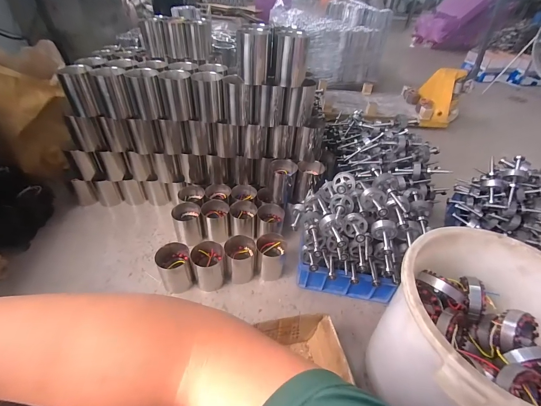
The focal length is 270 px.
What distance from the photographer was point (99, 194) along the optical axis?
4.258 feet

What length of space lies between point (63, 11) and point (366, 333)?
227.0 cm

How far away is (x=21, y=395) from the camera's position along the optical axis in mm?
187

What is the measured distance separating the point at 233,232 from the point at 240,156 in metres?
0.347

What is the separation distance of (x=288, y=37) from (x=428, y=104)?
1.757 m

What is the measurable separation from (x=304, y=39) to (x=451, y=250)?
814mm

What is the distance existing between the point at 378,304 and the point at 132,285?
94.4 cm

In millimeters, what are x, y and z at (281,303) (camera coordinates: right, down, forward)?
(43, 387, 1023)

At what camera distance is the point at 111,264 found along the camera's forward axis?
1.101 meters

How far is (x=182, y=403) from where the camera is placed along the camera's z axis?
201 millimetres

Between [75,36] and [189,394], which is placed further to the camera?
[75,36]

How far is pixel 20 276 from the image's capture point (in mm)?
1060

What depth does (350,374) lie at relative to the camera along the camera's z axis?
712mm

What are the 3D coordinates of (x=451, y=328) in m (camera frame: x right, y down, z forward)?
(0.438, 0.303, 0.646)

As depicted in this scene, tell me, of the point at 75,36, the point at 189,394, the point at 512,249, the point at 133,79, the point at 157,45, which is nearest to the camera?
the point at 189,394

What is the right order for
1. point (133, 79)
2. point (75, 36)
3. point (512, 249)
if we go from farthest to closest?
1. point (75, 36)
2. point (133, 79)
3. point (512, 249)

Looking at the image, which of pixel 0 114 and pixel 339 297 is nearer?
pixel 339 297

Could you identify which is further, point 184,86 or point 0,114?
point 0,114

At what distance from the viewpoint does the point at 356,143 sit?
4.453 ft

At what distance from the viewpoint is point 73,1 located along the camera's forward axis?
5.245 feet

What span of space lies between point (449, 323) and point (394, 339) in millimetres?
143

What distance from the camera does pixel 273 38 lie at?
92.6 cm

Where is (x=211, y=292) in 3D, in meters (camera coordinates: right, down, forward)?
(-0.228, 0.346, 1.035)
